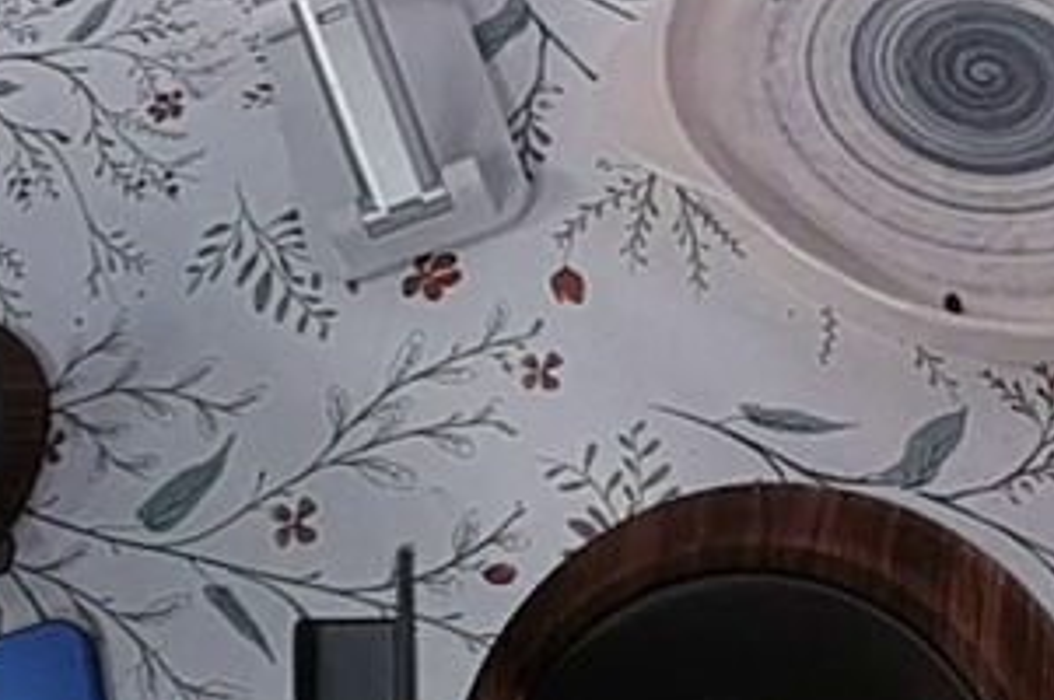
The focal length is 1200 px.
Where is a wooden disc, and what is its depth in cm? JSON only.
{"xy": [859, 544], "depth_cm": 13.0}
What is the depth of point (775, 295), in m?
0.299
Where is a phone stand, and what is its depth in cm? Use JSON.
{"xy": [390, 120], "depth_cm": 30.9}
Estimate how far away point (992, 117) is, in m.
0.288
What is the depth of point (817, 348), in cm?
29.0
